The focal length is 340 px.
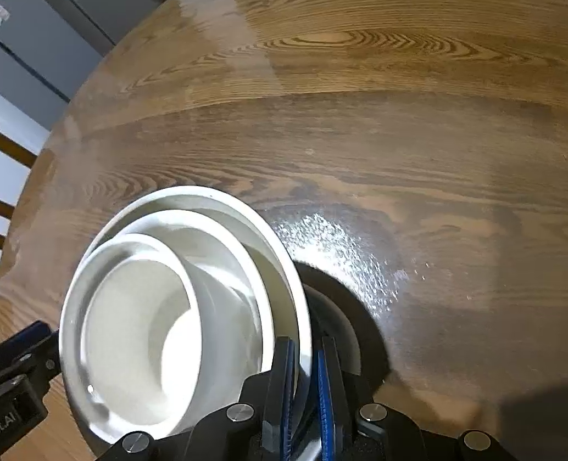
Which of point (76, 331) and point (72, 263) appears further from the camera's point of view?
point (72, 263)

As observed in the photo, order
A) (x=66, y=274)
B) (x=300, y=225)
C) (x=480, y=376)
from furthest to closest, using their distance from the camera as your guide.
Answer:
(x=66, y=274) → (x=300, y=225) → (x=480, y=376)

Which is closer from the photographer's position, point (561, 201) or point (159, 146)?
point (561, 201)

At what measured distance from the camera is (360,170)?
0.202m

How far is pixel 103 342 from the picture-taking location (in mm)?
134

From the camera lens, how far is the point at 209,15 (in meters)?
0.368

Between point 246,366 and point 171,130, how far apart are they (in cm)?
24.0

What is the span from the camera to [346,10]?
273mm

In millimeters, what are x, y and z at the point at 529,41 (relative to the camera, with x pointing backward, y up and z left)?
(-193, 163, -197)

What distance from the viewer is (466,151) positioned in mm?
181

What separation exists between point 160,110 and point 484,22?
31.4cm

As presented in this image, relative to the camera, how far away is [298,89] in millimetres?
250

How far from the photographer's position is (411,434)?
6.2 cm

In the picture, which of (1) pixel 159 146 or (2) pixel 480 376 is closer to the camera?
(2) pixel 480 376

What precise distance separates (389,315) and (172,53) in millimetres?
377

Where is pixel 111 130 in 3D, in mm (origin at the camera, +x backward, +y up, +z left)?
(-338, 116, 195)

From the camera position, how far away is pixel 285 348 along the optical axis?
10.1cm

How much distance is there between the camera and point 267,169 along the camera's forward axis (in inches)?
8.99

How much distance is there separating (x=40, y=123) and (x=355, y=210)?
1.890 metres

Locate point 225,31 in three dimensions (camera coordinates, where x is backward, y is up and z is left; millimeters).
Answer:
(-332, 225, 68)

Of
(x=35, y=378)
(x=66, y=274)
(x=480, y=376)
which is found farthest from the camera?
(x=66, y=274)

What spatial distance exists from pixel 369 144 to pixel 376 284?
9.1 cm

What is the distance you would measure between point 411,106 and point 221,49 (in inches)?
8.51
